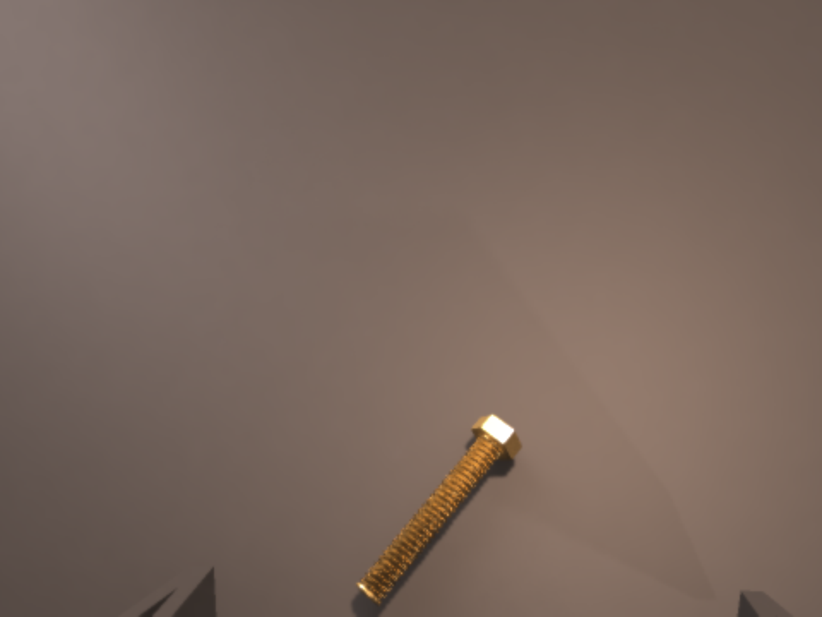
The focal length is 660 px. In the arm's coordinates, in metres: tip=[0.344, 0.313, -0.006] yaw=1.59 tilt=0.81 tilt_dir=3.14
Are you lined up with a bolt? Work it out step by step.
Bolt: at (440, 504)
Where the gripper would land, going straight down: (473, 612)
Offset right in the image: about -0.007 m
Offset up in the image: about 0.017 m
Image right, in the arm's axes = (cos(yaw), sin(yaw)) = (cos(1.59), sin(1.59)) = (-0.019, 1.000)
Image up, in the arm's axes = (-sin(yaw), cos(yaw)) = (-1.000, -0.019)
Move = offset right * image right + offset up * image up = -0.007 * (-0.019, 1.000) + 0.017 * (-1.000, -0.019) = (-0.017, -0.007) m
Goal = tip + move = (0.344, 0.313) + (-0.017, -0.007) = (0.327, 0.306) m
Distance to move = sqrt((-0.017)^2 + (-0.007)^2) = 0.018 m
Lined up (within 0.02 m)? 0.018 < 0.02, so yes
